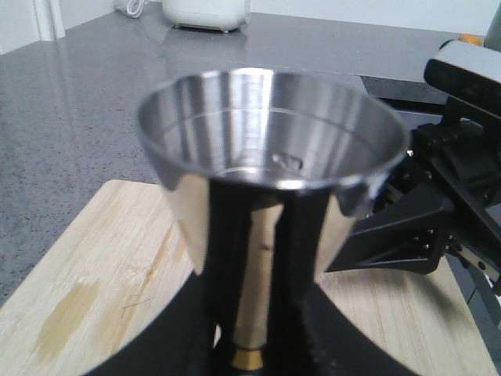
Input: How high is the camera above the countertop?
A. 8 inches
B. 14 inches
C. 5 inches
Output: A
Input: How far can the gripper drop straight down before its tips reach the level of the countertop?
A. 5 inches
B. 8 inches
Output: A
